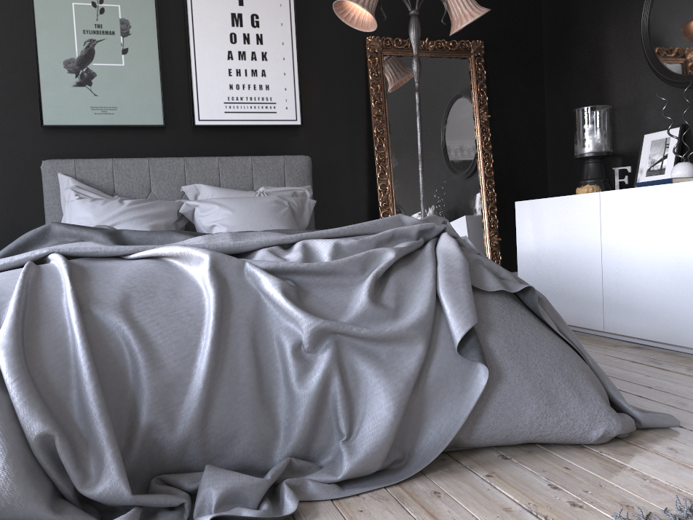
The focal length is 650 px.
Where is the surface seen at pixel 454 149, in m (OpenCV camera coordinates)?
(0.85, -0.86, 5.06)

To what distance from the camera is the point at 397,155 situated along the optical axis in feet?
16.1

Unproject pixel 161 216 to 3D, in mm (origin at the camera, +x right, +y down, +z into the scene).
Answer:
(-1117, -262, 3913)

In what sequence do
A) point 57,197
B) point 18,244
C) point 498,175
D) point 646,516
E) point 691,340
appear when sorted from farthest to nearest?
point 498,175, point 57,197, point 691,340, point 18,244, point 646,516

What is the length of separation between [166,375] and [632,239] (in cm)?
282

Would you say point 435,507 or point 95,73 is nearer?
point 435,507

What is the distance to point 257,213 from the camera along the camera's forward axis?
398 cm

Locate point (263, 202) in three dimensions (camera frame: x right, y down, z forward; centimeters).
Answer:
(-52, -36, 407)

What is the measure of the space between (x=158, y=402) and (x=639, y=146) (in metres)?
3.85

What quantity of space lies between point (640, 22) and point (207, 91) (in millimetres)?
2971

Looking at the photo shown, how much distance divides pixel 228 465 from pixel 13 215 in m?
3.17

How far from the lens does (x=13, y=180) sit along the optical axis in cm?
423

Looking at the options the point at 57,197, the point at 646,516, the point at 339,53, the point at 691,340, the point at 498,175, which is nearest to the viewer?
the point at 646,516

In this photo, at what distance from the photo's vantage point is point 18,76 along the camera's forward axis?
13.9 feet

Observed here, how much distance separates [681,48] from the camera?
3995 mm

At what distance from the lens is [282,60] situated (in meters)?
4.69

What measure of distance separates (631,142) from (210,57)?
118 inches

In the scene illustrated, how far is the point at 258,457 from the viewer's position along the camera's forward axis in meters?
1.83

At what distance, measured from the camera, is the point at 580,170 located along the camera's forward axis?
5.02m

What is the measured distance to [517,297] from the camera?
2.30 metres

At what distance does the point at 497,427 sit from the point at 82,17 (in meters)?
3.83

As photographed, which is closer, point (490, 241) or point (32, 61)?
point (32, 61)
